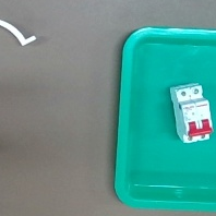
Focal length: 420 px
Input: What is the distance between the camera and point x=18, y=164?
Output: Estimated at 63.2cm.
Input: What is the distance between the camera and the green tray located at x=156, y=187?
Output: Estimated at 64.9cm.
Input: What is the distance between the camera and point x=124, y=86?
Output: Estimated at 59.2cm.
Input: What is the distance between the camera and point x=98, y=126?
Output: Estimated at 63.0cm.
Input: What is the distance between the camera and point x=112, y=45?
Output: Estimated at 60.8cm.
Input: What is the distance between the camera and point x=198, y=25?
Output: Estimated at 61.1cm.
